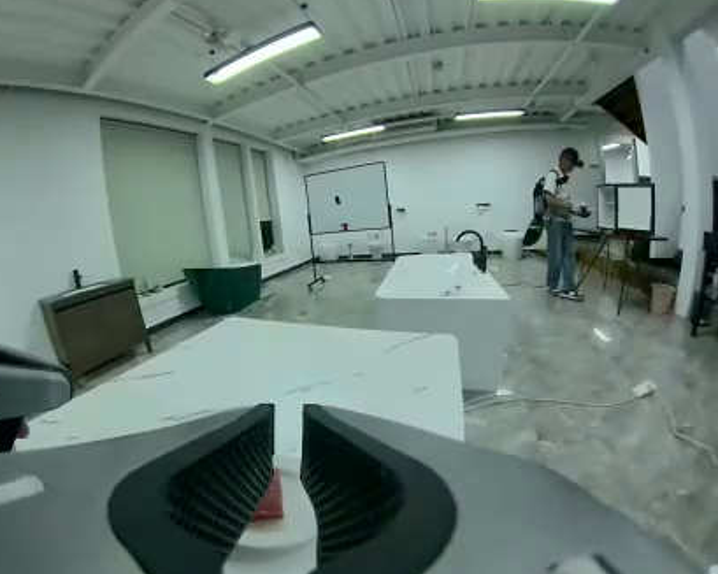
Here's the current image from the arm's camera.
further back: point 434,58 or point 195,204: Point 195,204
farther-by point 123,248 vs point 97,239: 0.41 m
point 192,230 depth (from camera): 3.25 m
point 539,290 compared to point 85,425, nearer: Point 85,425
point 97,239 to point 195,204 dist: 1.66 m
Euclidean distance point 434,58 to point 85,425: 4.33 m
